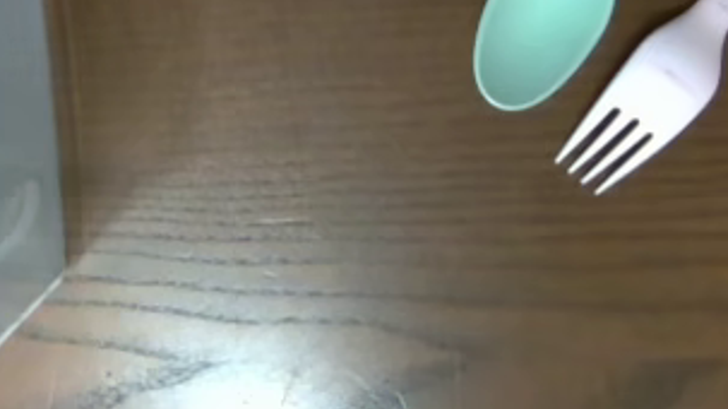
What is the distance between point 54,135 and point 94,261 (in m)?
0.043

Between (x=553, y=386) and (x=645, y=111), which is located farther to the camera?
(x=553, y=386)

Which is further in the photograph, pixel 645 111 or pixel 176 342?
pixel 176 342

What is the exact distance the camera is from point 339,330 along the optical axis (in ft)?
0.835

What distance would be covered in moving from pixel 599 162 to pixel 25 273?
187mm

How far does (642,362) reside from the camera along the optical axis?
0.254 metres

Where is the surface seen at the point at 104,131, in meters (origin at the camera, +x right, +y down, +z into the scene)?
(-0.083, -0.023, 0.242)

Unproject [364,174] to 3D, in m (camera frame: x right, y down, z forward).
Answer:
(-0.001, -0.009, 0.243)

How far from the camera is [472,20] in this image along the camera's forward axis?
0.233 metres

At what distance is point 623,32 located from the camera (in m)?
0.232

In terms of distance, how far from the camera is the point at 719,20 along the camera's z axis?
228 mm

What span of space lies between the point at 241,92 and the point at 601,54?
0.353 ft

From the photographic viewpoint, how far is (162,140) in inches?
9.56

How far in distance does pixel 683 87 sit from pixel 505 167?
0.054 metres

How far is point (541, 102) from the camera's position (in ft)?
0.775

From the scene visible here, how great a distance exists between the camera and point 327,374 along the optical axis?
0.258 m

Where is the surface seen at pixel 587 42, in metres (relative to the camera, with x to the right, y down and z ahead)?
(0.063, -0.046, 0.228)

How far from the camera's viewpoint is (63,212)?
24.8cm

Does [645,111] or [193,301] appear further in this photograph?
[193,301]

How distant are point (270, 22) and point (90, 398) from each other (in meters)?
0.141
